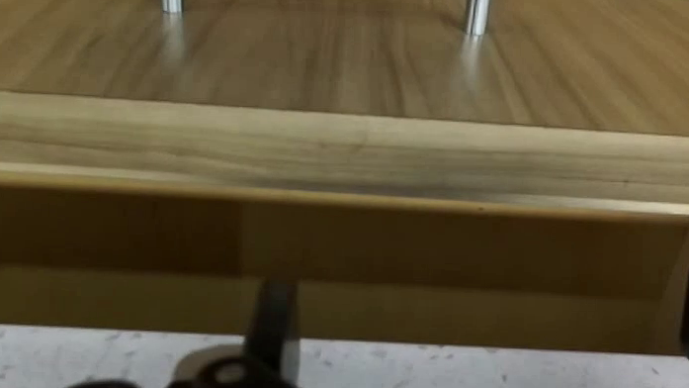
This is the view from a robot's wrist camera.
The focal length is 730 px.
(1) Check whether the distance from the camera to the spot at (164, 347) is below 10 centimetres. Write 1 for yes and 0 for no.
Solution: 0
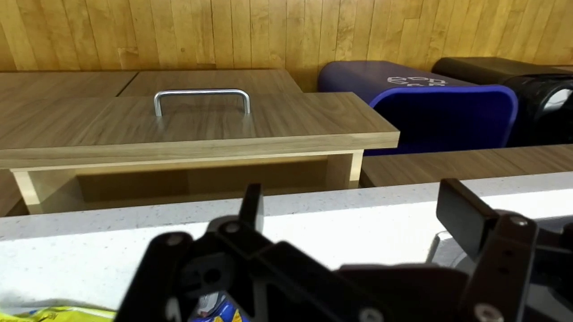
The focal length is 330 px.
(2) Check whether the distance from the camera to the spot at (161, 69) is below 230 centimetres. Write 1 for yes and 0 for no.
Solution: 1
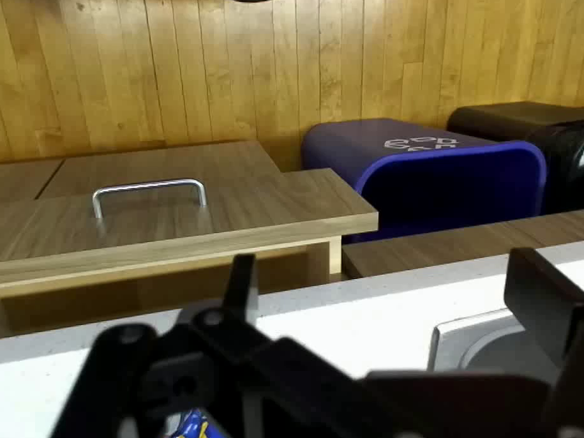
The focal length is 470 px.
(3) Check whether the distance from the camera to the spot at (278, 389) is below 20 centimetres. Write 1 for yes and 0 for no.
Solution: 1
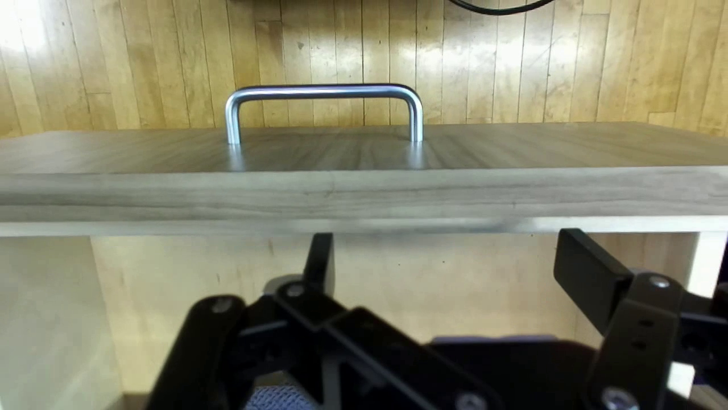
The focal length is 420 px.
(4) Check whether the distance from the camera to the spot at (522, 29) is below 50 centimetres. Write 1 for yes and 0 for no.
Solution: 0
